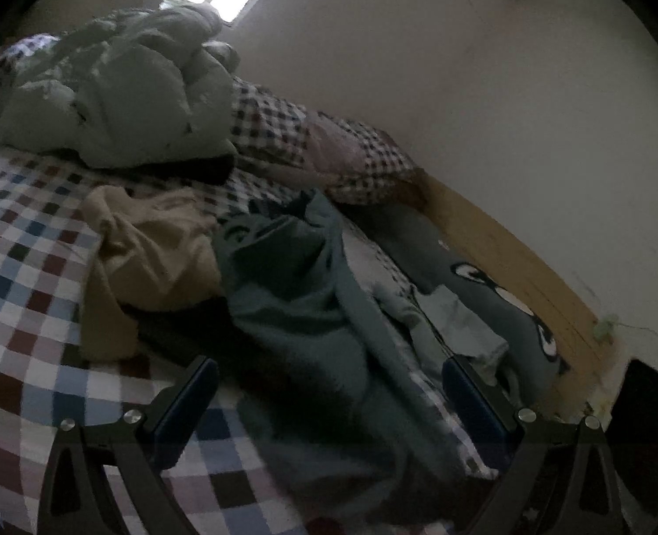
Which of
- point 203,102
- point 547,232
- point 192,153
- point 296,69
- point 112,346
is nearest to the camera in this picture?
point 112,346

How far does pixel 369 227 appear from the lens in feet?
3.470

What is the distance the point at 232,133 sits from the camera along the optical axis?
63.4 cm

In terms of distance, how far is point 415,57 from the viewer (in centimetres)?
112.8

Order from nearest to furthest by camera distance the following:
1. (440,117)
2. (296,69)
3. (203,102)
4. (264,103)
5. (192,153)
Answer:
1. (203,102)
2. (192,153)
3. (264,103)
4. (296,69)
5. (440,117)

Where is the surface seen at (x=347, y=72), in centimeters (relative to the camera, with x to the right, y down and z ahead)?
(9.0, -95.8, 107.3)

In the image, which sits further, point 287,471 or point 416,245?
point 416,245

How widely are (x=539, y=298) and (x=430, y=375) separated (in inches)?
28.83

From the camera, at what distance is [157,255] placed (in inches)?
6.53

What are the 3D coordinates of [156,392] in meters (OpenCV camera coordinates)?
(-0.119, 0.085, 0.144)

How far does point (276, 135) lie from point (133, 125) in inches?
18.38

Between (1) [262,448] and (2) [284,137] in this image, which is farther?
(2) [284,137]

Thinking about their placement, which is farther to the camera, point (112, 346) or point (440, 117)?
point (440, 117)

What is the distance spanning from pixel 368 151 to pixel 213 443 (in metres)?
0.993

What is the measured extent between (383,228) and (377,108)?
0.748 m

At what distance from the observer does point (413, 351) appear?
463mm

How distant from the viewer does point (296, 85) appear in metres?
1.031

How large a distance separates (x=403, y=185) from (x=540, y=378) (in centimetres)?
88.2

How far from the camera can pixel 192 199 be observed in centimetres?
26.6

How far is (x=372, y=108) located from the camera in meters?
1.258

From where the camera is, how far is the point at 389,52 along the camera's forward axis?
1.065m

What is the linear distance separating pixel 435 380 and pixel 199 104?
0.593 meters

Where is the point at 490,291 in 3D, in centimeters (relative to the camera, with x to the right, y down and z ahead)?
(48.2, 6.6, 70.2)
